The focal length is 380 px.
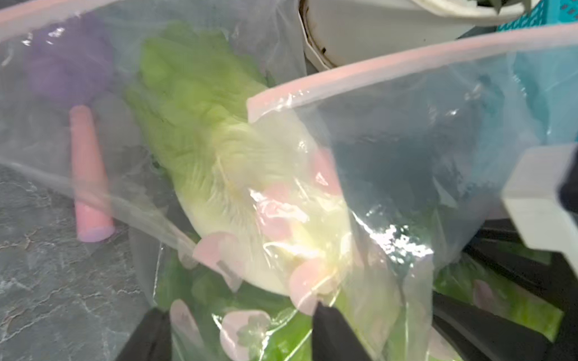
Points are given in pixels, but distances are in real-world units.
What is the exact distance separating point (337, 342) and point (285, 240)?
0.101 meters

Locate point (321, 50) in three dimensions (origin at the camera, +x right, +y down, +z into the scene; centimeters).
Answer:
(3.2, -12.3, 37.5)

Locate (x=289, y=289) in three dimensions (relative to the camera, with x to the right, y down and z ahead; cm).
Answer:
(-0.1, 4.7, 19.0)

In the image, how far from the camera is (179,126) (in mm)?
205

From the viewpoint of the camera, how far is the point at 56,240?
0.276 m

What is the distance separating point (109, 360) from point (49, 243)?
0.299ft

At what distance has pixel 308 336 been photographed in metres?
0.201

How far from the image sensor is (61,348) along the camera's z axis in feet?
0.880

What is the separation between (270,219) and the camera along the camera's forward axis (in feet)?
0.613

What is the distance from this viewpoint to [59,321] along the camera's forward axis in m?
0.270

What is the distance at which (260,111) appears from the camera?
181 mm

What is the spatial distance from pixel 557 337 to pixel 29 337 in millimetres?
306

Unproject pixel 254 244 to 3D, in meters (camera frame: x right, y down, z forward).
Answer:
(-0.018, 0.028, 0.189)

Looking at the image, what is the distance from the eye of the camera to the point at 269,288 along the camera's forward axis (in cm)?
19.2

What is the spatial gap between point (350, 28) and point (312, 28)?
5.8 cm

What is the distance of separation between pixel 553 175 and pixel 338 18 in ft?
0.729

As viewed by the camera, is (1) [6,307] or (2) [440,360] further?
(1) [6,307]

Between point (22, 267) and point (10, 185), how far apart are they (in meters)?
0.059

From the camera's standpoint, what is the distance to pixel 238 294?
196 millimetres
